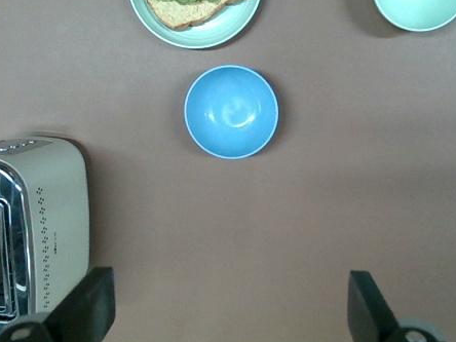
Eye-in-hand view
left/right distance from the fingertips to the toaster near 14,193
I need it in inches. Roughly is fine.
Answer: Maybe 11 inches to the left.
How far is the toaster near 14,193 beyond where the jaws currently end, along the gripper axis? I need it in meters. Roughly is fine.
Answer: Approx. 0.31 meters.
